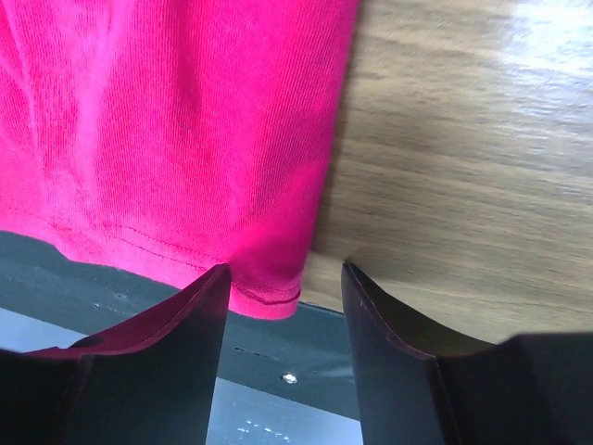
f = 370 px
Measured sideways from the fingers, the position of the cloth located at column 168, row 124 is 34 millimetres left.
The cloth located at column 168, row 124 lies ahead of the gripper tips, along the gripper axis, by 15 millimetres.
